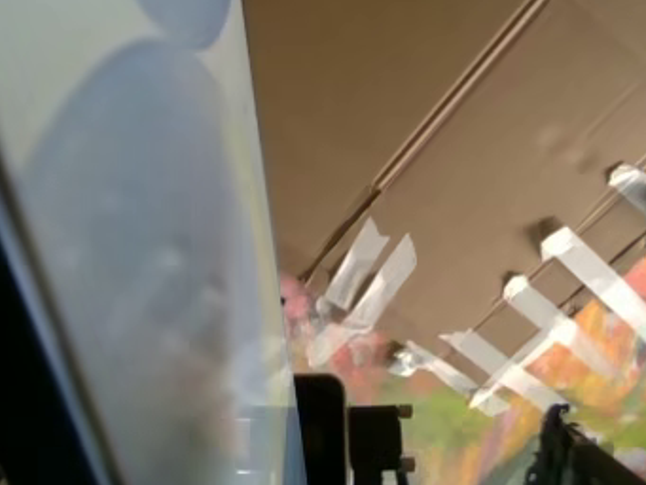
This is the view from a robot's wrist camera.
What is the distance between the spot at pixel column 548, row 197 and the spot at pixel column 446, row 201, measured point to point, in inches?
6.4
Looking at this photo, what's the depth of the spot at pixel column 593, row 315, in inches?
43.7
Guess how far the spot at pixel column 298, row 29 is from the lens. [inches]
34.5
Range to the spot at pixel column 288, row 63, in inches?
35.4
